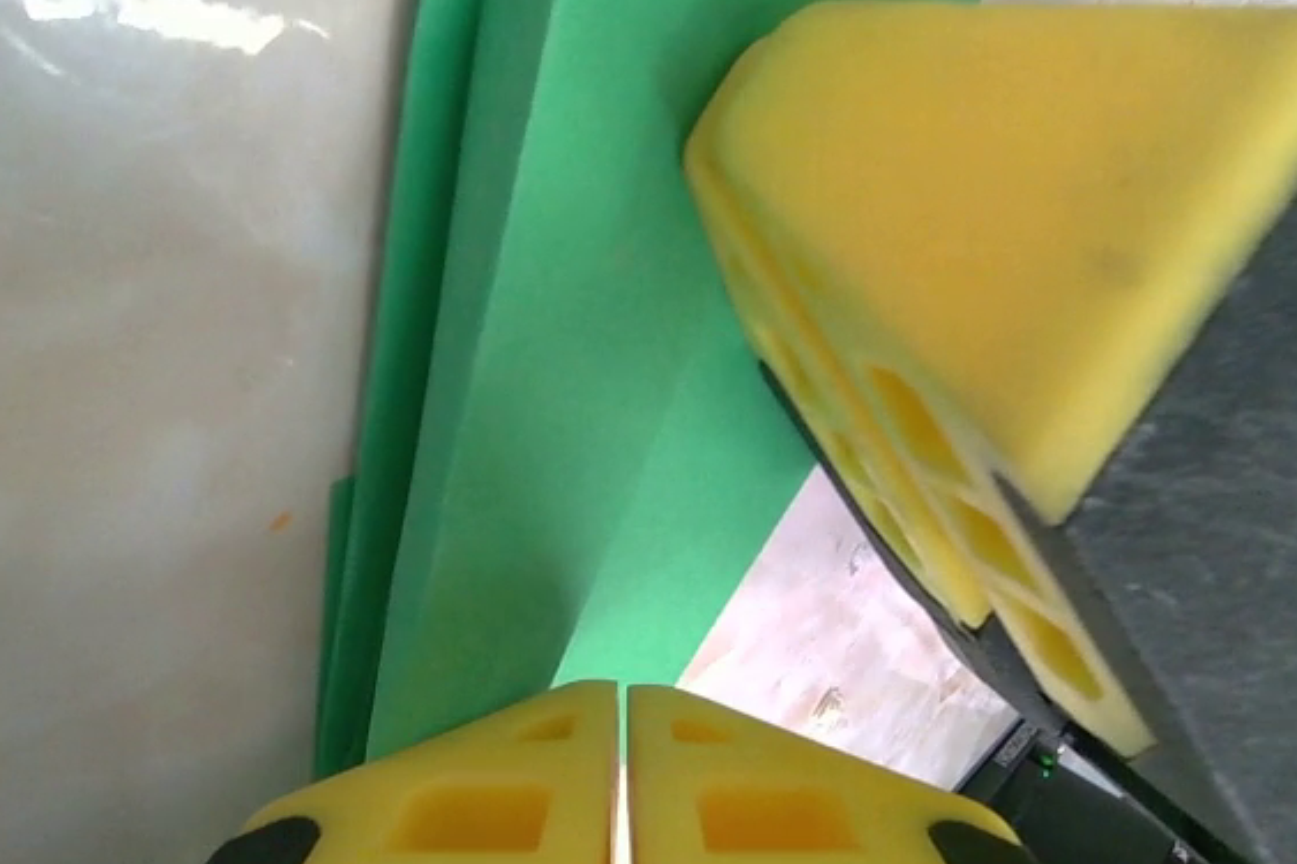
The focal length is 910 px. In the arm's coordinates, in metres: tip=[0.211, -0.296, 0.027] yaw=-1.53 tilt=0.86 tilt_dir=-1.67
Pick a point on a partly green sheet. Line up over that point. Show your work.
Partly green sheet: pixel (611, 461)
Going straight down, the gripper lands at: (563, 679)
Offset right in the image ~ 0.006 m
Offset up in the image ~ 0.027 m
Image right, in the arm's axes = (cos(yaw), sin(yaw)) = (cos(-1.53), sin(-1.53)) = (0.041, -0.999)
Image up, in the arm's axes = (-sin(yaw), cos(yaw)) = (0.999, 0.041)
Move = offset right * image right + offset up * image up = 0.006 * (0.041, -0.999) + 0.027 * (0.999, 0.041) = (0.027, -0.005) m
New position = tip + move = (0.211, -0.296) + (0.027, -0.005) = (0.238, -0.301) m
Distance to move = sqrt(0.027**2 + (-0.005)**2) = 0.027 m
Lined up already (within 0.02 m)? 0.027 >= 0.02, so no
